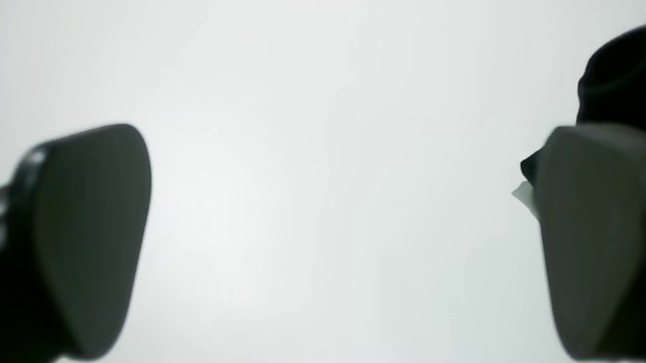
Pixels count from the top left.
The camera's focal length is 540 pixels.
Relative to the camera, pixel (494, 275) sits at a depth of 0.270m.
Pixel (28, 23) lies at roughly 0.471m from the camera.
Of the two, pixel (604, 335) and pixel (349, 294), the one nearest the camera is pixel (604, 335).
Pixel (186, 78) lies at roughly 0.405m from the camera.
The distance from the camera to pixel (81, 225) is 0.077m.
Relative to the camera, pixel (584, 175) sits at a depth of 0.076m.
